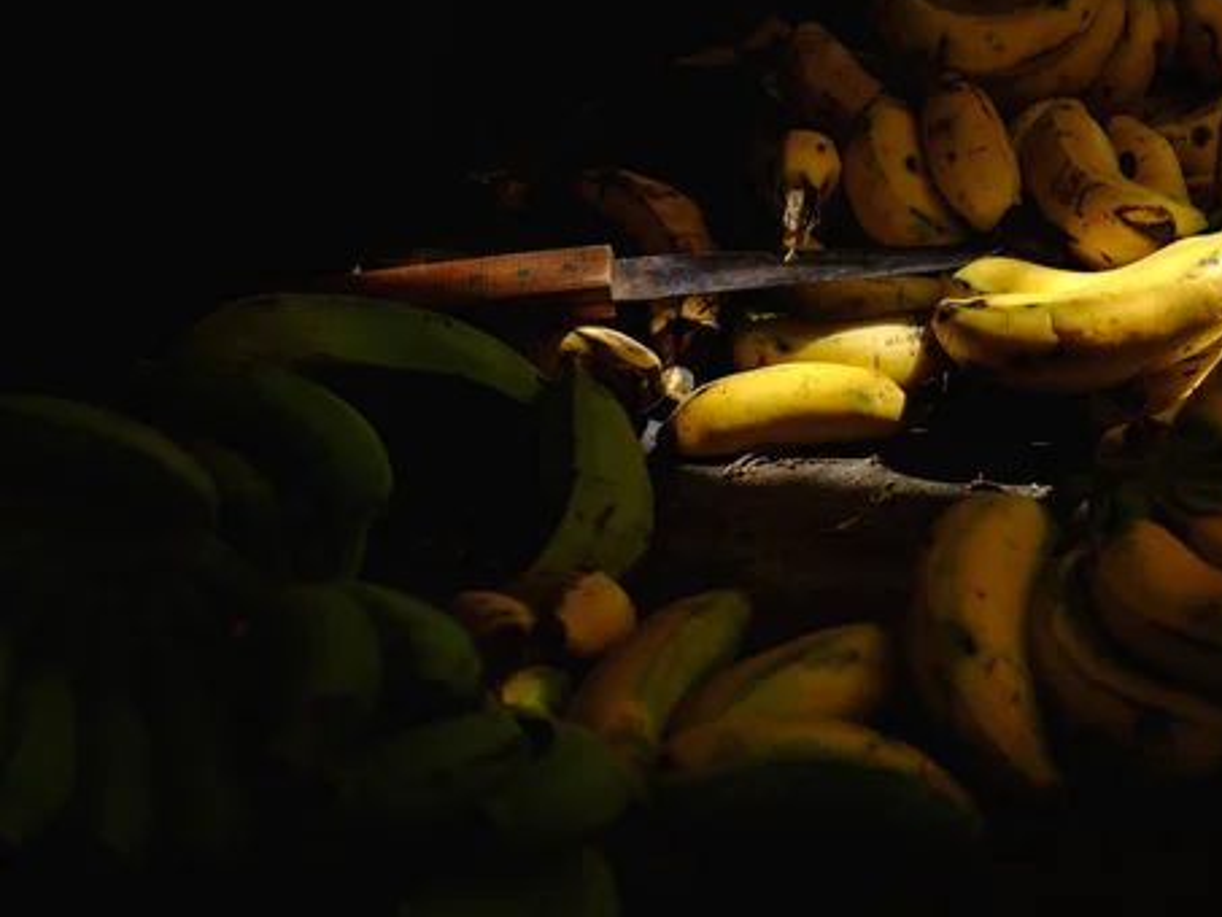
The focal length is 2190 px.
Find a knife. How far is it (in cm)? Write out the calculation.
Location: (627, 279)
Edge pixels: (319, 289), (988, 252)
Size in pixels = √((988 - 319)² + (289 - 252)²) = 670 px
Real size ≈ 32.2 cm
Depth = focal length · real size / size in pixels = 2190 · 32.2 / 670 = 105.3 cm
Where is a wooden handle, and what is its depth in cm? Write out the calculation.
Location: (497, 284)
Edge pixels: (319, 284), (611, 281)
Size in pixels = √((611 - 319)² + (284 - 281)²) = 292 px
Real size ≈ 13.9 cm
Depth = focal length · real size / size in pixels = 2190 · 13.9 / 292 = 104.2 cm
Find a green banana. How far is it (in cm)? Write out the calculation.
Location: (360, 341)
Edge pixels: (200, 319), (538, 368)
Size in pixels = √((538 - 200)² + (368 - 319)²) = 342 px
Real size ≈ 13.8 cm
Depth = focal length · real size / size in pixels = 2190 · 13.8 / 342 = 88.4 cm
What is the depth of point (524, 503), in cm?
95.2
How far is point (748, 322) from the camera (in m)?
1.124
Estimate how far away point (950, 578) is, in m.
0.827
